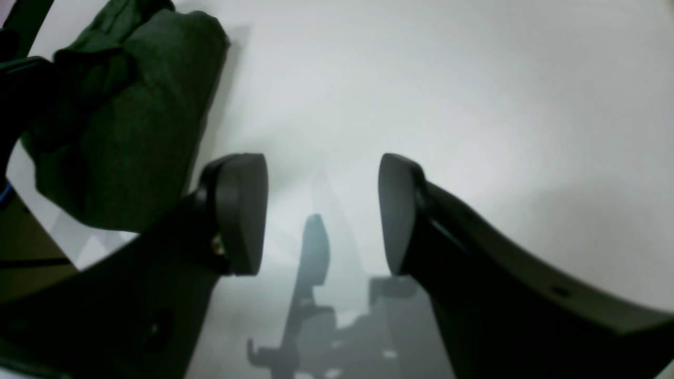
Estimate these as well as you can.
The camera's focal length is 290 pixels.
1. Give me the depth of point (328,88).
About 22.1 centimeters.
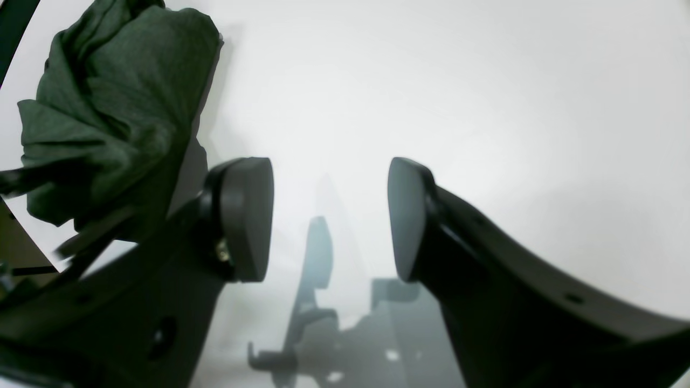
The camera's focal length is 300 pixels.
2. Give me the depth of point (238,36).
About 25.2 centimeters.
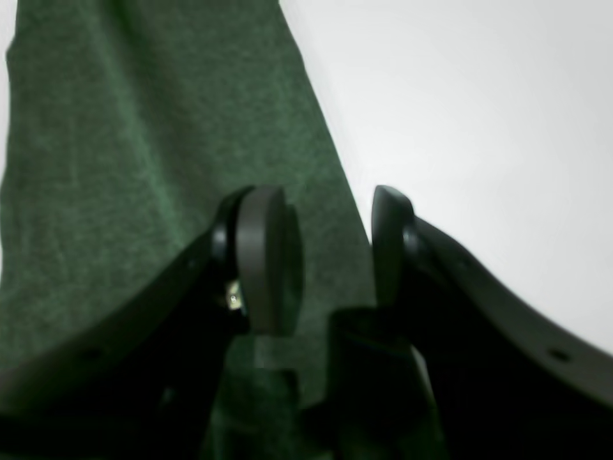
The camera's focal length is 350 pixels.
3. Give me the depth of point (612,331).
About 10.2 centimeters.
